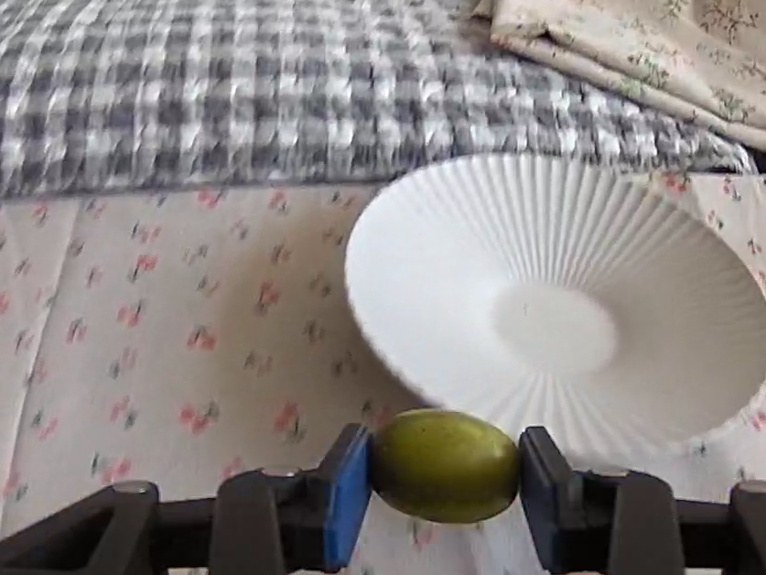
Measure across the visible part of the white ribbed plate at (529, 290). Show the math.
Real size ≈ 20.8 cm
Edge pixels: (358, 221), (764, 384)
Size in the image = √((764 - 358)² + (384 - 221)²) = 437 px
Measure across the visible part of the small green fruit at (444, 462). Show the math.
Real size ≈ 2.4 cm
Edge pixels: (438, 522), (451, 411)
Size in the image = √((451 - 438)² + (522 - 411)²) = 112 px
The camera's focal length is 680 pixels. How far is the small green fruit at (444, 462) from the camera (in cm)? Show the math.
Depth = focal length · real size / size in the image = 680 · 2.4 / 112 = 14.6 cm
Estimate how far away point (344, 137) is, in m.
0.417
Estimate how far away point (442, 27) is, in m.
0.505
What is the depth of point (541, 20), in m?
0.502
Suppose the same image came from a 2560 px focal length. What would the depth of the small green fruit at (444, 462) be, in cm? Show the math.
Depth = focal length · real size / size in the image = 2560 · 2.4 / 112 = 54.9 cm
